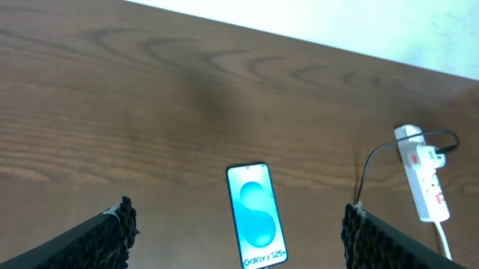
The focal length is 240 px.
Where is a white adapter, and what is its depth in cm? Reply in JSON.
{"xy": [421, 160], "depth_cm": 48.3}
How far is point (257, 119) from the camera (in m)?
0.462
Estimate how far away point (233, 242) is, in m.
0.371
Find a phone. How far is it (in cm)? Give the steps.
Position in the image: (262, 243)
Edge pixels: (233, 219), (277, 211)
Size in pixels = sqrt((277 - 233)**2 + (219 - 211)**2) = 45 px
True size ~ 7.5 cm
Distance = focal length * true size / size in pixels = 240 * 7.5 / 45 = 40.0 cm
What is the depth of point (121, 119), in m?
0.386
